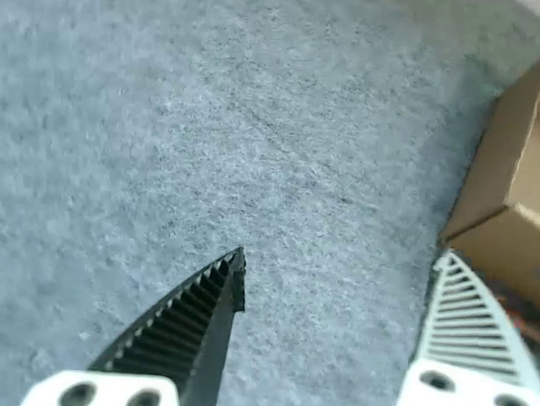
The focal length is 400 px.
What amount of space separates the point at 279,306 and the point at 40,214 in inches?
4.36

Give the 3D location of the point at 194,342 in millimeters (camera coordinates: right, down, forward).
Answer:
(-17, 32, 93)

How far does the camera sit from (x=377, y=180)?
22.1 centimetres

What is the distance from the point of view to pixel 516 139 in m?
0.213

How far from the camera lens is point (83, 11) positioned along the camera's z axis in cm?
22.3

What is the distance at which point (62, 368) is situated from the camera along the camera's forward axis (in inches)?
5.88

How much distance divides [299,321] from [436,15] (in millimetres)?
258

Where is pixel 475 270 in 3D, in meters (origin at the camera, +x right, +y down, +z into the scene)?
(0.109, 0.036, 0.213)

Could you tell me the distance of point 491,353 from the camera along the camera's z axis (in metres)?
0.081

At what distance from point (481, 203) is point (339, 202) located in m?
0.069

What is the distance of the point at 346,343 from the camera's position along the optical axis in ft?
0.583

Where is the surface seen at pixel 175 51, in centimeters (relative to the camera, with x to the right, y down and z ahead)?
(-5.4, -8.6, 22.7)

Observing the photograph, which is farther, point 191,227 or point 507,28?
point 507,28

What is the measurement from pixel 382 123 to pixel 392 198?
0.166 ft

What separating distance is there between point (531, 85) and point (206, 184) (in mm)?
207

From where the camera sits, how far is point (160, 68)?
8.63 inches

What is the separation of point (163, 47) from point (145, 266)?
127 mm

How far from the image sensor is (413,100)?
25.5 cm

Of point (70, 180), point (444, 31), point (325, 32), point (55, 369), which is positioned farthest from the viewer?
point (444, 31)

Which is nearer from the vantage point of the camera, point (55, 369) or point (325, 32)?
point (55, 369)

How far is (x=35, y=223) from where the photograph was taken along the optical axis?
16.9cm

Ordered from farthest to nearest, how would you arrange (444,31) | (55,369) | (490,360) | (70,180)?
(444,31) → (70,180) → (55,369) → (490,360)

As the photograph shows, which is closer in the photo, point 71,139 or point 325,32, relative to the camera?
point 71,139
